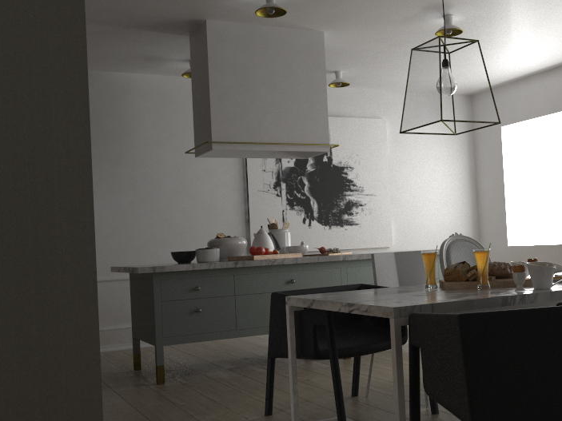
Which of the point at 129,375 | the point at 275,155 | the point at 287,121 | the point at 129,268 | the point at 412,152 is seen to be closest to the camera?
the point at 129,268

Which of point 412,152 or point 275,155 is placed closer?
point 275,155

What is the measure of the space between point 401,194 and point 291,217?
1.31 metres

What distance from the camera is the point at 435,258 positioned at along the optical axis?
3013mm

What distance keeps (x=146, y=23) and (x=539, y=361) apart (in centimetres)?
386

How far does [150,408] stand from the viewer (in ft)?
12.1

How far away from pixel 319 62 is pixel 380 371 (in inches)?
90.3

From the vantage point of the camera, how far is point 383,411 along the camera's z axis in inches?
129

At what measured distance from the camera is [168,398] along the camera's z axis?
12.9ft

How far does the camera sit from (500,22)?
5.18 metres

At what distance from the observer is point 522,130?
763cm

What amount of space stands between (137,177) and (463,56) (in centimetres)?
302

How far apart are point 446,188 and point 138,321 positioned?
4.03 meters

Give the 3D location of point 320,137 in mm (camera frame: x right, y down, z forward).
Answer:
(288, -538, 5198)

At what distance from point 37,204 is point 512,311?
4.95 feet

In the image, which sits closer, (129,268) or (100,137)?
(129,268)

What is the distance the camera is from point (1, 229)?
0.71 metres

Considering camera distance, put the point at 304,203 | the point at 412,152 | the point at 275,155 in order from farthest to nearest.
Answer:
the point at 412,152
the point at 304,203
the point at 275,155

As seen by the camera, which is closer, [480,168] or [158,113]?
[158,113]

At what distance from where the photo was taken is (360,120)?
7.14 m

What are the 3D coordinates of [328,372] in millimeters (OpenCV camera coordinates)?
(299, 1012, 4387)

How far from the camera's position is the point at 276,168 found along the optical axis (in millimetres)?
6734

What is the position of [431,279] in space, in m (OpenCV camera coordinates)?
(0.65, 0.30, 3.01)
